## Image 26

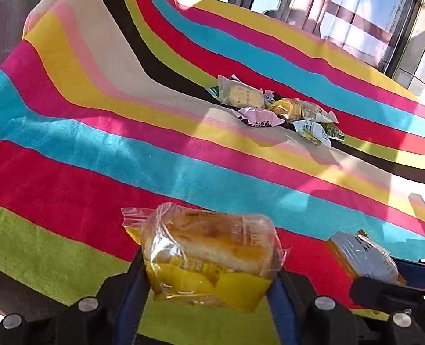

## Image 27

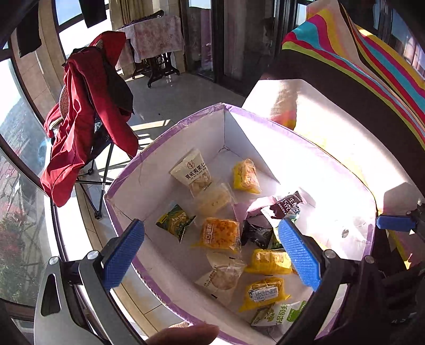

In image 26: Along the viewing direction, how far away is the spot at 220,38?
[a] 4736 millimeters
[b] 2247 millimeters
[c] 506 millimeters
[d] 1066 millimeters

c

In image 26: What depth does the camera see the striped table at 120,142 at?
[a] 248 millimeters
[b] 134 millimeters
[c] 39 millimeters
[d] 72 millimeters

a

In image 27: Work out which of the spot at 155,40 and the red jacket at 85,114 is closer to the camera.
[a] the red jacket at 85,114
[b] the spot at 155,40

a

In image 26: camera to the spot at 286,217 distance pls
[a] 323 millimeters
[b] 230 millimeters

b

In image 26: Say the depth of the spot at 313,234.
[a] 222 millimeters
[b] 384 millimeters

a

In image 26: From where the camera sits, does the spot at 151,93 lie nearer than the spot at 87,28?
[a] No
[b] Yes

a

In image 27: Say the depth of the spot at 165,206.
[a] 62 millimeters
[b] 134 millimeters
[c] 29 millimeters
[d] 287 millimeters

d

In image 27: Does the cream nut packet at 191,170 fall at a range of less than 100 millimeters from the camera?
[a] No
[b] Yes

a

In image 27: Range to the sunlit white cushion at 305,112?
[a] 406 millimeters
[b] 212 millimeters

b

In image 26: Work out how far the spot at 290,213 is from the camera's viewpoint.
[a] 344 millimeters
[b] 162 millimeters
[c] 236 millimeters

c

